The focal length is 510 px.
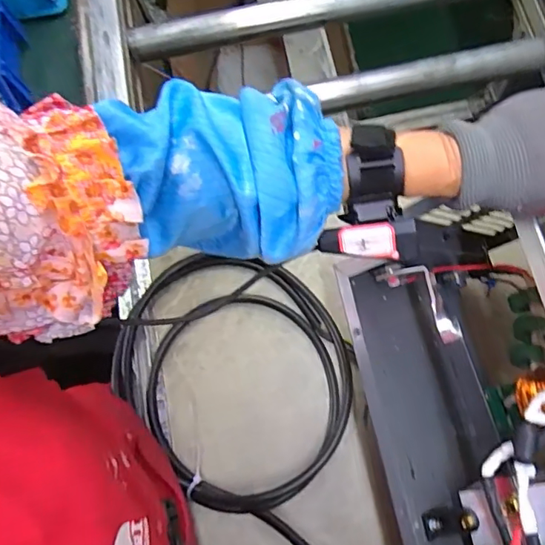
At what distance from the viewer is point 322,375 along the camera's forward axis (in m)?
0.582

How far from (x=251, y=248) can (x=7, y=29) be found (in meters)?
0.558

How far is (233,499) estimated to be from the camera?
53.4 cm

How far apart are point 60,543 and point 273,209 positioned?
7.49 inches

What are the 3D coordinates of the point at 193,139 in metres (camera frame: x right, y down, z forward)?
(-0.041, -0.075, 0.293)

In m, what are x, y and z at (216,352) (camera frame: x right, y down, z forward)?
(-0.057, 0.092, 0.600)

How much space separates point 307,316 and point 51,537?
0.389m

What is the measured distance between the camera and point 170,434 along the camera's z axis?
590 mm

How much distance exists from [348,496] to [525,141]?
1.333 feet

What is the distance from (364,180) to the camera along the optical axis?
1.023 ft

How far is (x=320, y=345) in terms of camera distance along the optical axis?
1.922 ft

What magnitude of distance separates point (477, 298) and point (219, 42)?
0.524 m

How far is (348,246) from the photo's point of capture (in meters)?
0.346

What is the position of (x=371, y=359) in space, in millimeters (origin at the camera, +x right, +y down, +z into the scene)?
(120, 100, 576)

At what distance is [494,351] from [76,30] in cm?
68.0

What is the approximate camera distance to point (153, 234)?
12.57 inches

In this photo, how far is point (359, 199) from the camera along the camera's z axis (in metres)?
0.326

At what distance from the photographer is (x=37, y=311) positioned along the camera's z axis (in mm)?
298
